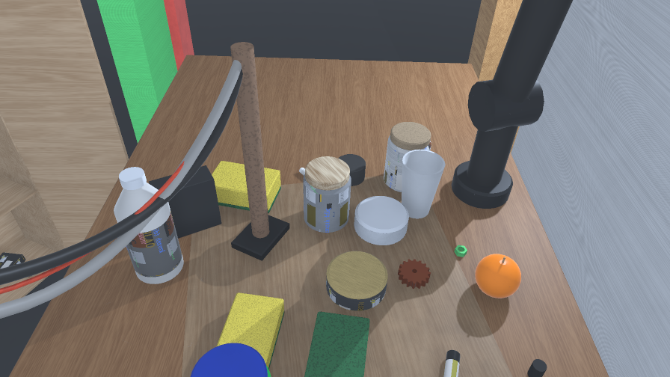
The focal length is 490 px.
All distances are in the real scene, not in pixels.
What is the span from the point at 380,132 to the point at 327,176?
1.041 feet

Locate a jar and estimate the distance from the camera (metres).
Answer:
[327,194], 0.722 metres

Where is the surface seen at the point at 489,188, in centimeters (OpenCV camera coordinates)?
(25.9, -0.1, 82.2)

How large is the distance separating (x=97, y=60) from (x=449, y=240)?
0.955m

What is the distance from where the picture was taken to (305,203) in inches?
29.90

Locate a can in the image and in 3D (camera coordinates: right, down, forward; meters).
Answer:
(380, 220), at (0.071, 0.049, 0.755)

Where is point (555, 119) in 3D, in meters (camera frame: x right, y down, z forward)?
(0.525, -0.165, 1.168)

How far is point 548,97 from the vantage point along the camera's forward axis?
1.208 m

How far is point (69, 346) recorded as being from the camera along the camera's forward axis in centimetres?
61.7

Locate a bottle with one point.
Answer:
(158, 235)

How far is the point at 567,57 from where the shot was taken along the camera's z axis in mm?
1113

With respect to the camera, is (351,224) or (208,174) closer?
(208,174)

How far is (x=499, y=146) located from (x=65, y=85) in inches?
41.65

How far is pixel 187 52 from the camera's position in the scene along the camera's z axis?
203.7 cm

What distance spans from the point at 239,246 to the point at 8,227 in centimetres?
129.2

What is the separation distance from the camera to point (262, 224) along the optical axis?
2.392 ft

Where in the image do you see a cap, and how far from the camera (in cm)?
[537,369], 58.5 cm

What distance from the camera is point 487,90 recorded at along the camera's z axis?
2.359 feet

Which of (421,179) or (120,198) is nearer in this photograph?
(120,198)

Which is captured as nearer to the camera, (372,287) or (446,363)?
(446,363)

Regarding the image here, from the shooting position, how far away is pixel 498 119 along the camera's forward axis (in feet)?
2.356
